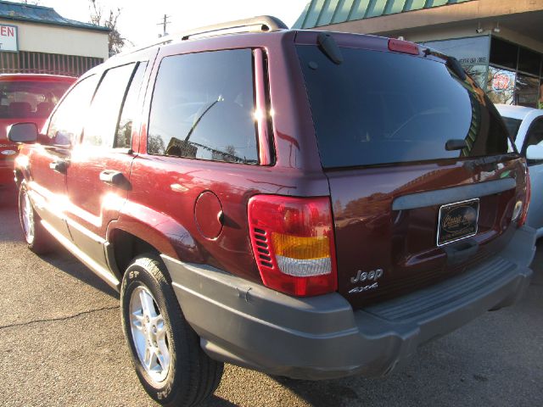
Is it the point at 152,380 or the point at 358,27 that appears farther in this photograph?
the point at 358,27

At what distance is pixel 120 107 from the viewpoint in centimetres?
297

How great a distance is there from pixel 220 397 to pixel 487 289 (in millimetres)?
1572

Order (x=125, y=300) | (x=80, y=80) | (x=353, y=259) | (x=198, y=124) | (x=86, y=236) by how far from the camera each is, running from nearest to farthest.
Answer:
(x=353, y=259) → (x=198, y=124) → (x=125, y=300) → (x=86, y=236) → (x=80, y=80)

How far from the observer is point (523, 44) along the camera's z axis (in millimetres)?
11945

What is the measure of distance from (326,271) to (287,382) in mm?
1221

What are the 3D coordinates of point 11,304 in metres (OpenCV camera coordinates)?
(-2.11, 0.82, 3.76)

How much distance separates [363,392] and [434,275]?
34.7 inches

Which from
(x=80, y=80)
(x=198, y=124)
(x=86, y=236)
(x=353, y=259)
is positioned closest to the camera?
(x=353, y=259)

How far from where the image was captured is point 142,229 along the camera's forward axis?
2463mm

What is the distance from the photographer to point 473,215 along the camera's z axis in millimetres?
2396

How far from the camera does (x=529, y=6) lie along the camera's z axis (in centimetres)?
899

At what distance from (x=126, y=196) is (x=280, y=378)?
56.2 inches

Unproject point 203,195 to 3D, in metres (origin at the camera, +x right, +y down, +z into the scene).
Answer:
(-0.31, -0.04, 2.11)

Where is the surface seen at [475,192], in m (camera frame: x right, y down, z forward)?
(1.04, -0.05, 2.36)

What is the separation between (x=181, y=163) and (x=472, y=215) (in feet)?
4.93

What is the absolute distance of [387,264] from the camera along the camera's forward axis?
6.72ft

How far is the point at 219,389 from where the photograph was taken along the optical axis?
2717 millimetres

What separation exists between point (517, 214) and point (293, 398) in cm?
173

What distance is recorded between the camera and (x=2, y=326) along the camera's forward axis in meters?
3.41

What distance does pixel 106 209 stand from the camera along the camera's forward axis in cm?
286

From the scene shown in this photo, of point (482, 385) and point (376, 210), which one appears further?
point (482, 385)

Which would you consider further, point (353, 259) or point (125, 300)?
point (125, 300)
